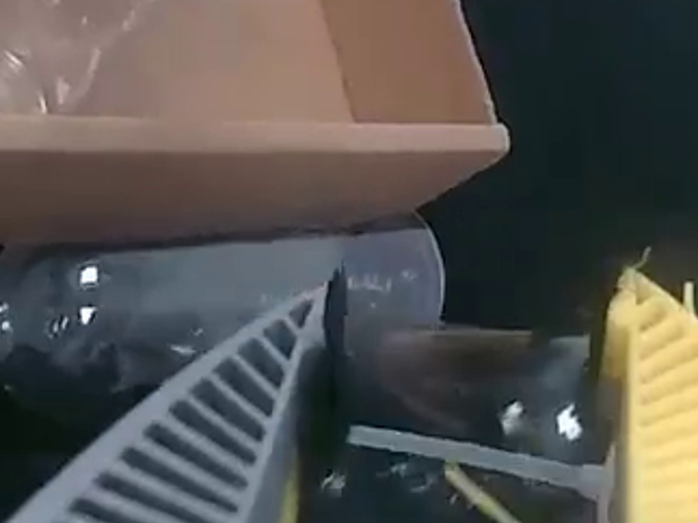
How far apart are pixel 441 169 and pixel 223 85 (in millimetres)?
65

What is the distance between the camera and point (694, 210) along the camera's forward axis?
38.3 cm

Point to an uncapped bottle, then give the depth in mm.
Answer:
(115, 310), 218 mm

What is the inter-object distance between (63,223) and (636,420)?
0.467 feet

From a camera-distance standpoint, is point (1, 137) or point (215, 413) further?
point (1, 137)

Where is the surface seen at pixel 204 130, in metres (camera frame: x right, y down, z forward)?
(-0.028, -0.025, 0.192)

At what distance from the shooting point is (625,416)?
4.17 inches

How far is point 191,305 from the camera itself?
0.229 meters

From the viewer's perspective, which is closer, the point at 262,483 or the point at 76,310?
the point at 262,483

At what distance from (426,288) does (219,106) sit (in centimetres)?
7.6

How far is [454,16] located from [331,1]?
5.1 cm

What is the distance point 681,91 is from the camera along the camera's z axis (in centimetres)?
41.4

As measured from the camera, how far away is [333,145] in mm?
210

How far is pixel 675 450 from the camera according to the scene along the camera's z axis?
9.9 centimetres

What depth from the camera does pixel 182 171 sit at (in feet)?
0.653

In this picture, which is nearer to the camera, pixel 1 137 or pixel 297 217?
pixel 1 137

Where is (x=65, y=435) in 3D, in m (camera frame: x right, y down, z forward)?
(-0.057, 0.035, 0.211)

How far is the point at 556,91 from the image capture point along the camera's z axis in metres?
0.358
